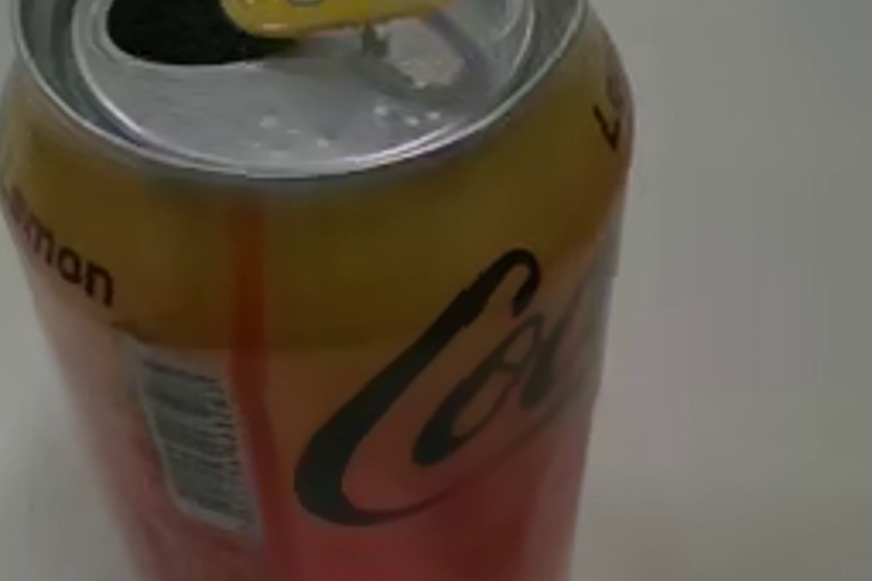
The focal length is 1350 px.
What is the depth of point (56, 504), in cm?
23.2
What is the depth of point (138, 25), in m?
0.13
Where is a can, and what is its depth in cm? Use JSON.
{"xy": [323, 305], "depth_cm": 11.7}
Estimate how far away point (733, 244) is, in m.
0.27
